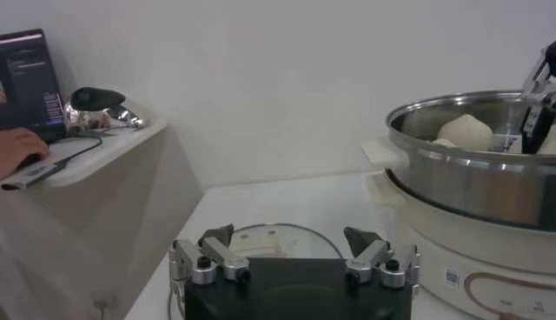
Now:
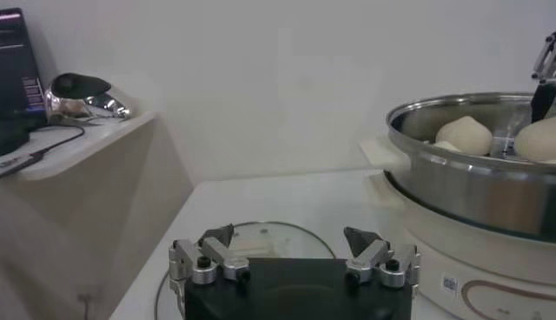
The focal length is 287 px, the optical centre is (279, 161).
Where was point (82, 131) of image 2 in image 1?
[99, 141]
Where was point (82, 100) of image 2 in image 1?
[98, 112]
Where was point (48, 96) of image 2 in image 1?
[67, 110]
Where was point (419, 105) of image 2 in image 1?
[418, 106]
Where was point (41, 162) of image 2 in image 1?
[64, 170]
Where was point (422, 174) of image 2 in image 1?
[420, 170]
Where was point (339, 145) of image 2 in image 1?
[344, 148]
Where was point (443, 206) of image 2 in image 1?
[441, 200]
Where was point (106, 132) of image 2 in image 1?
[121, 141]
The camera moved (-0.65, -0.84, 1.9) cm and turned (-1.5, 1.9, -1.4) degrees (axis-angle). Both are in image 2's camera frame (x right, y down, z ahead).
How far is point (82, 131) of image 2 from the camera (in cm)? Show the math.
Same point in image 1: (99, 141)
Lens distortion: small
Corrected for the turn = (99, 141) rotated by (1.5, -1.9, 1.4) degrees = (86, 128)
Disparity in x = 86 - 82 = 4 px, too small to triangulate
Depth ~ 57.5 cm
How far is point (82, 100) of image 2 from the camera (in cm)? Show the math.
Same point in image 1: (98, 112)
Lens distortion: small
Corrected for the turn = (98, 112) rotated by (1.5, -1.9, 1.4) degrees = (85, 98)
Disparity in x = 85 - 82 = 3 px, too small to triangulate
Depth ~ 61.9 cm
